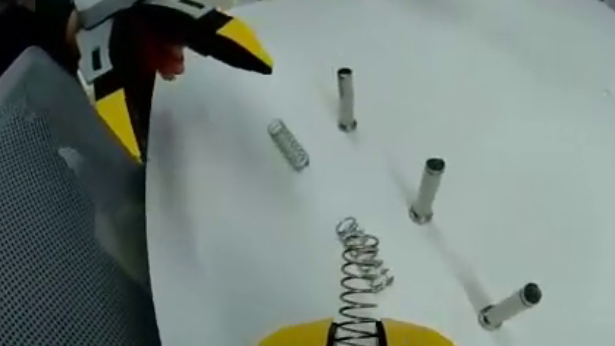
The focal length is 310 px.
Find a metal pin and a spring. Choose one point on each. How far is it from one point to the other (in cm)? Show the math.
Metal pin: at (423, 210), depth ≈ 20.7 cm
Spring: at (364, 279), depth ≈ 19.3 cm
Gap in the image plane ≈ 5.9 cm
Depth gap = 20.7 − 19.3 = 1.4 cm
Distance = √(gap in the image plane² + depth gap²) = √(5.9² + 1.4²) = 6.1 cm
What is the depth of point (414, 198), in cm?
23.0
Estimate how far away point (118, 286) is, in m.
0.194
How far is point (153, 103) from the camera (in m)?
0.326
